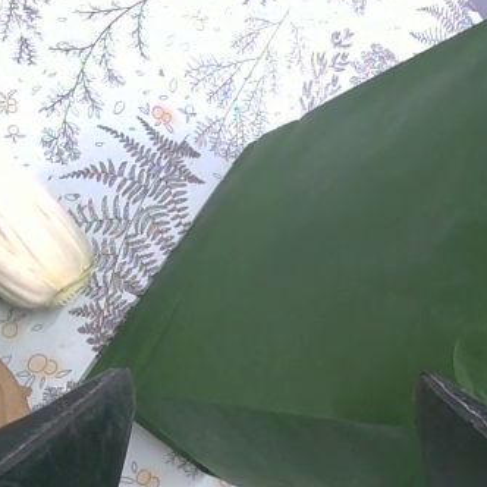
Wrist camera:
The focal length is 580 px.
Prompt: What is the lateral distance, with direction, from the gripper tips to the paper bag at pixel [409, 231] in cm? Round it.
Response: right by 4

Prompt: I'd like the distance from the camera to the paper bag at pixel [409, 231]. In cm, please. Round it. Number only.
Response: 19

